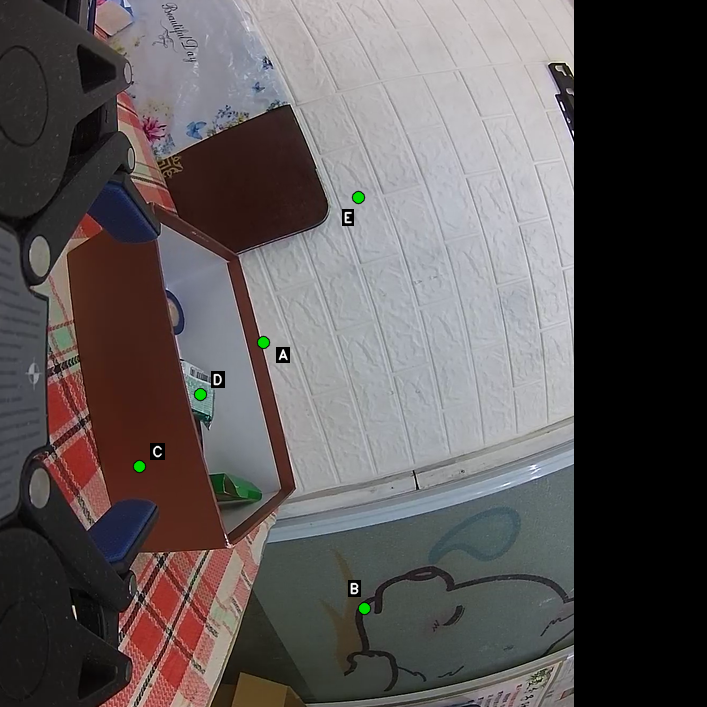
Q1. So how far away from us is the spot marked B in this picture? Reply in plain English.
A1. That's 82 centimeters.

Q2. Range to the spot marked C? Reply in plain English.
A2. The spot marked C sits about 28 centimeters away.

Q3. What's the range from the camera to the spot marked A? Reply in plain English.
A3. Roughly 69 centimeters.

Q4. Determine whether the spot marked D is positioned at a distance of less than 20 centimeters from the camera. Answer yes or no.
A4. No

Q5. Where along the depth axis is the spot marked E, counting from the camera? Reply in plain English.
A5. That's 60 centimeters.

